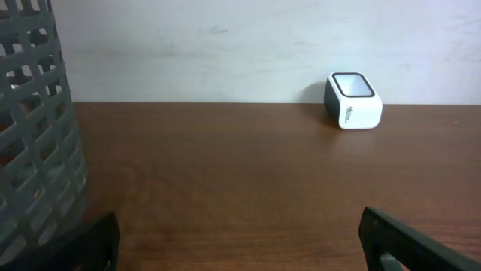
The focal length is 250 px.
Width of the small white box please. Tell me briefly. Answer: It measures about 4.6 inches.
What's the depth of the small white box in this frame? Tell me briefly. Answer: 19.1 inches, roughly.
